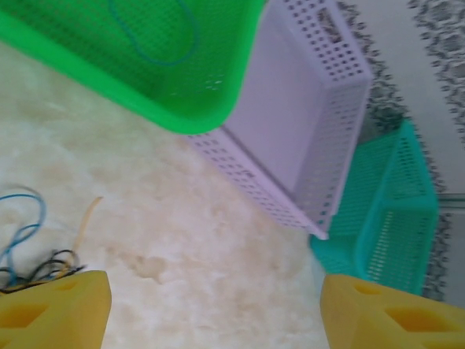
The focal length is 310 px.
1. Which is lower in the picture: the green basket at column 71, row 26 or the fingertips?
The fingertips are lower in the picture.
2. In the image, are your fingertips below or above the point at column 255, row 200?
The fingertips appear below the point at column 255, row 200 in the image.
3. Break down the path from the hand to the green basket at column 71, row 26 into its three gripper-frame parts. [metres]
0.140 meters to the left, 0.071 meters up and 0.258 meters forward, gripper frame.
